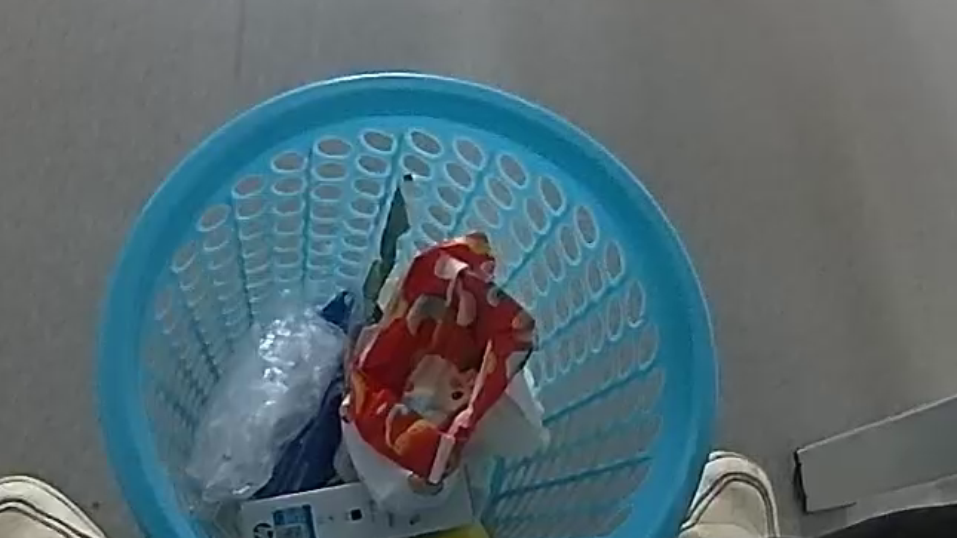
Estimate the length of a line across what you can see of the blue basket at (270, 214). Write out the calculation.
Physical size ≈ 24.9 cm
Opposite edges: (109, 284), (698, 474)
Size in pixels = √((698 - 109)² + (474 - 284)²) = 619 px
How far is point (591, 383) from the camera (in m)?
0.462
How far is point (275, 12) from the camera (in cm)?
66.0
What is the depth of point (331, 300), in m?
0.491
